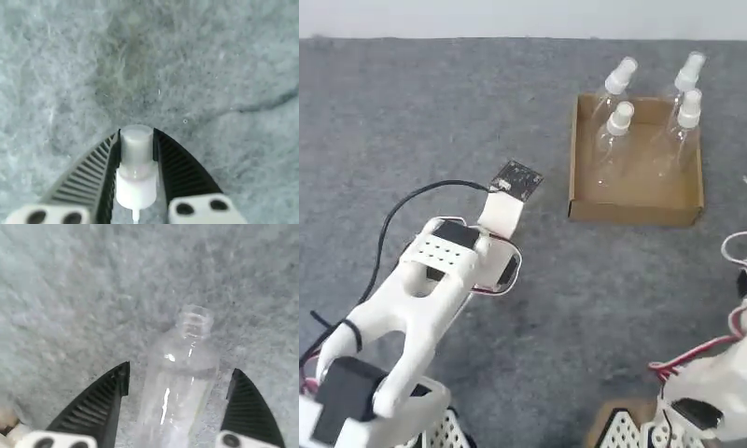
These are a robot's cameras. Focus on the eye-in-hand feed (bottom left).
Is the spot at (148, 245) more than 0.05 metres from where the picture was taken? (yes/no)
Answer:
yes
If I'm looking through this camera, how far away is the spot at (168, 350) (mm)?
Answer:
145 millimetres
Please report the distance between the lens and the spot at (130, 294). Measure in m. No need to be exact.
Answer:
0.14 metres
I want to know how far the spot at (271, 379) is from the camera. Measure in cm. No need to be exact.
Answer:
16 centimetres
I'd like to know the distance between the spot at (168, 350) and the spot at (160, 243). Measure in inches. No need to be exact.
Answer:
3 inches
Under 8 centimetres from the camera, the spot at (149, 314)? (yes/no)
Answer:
no
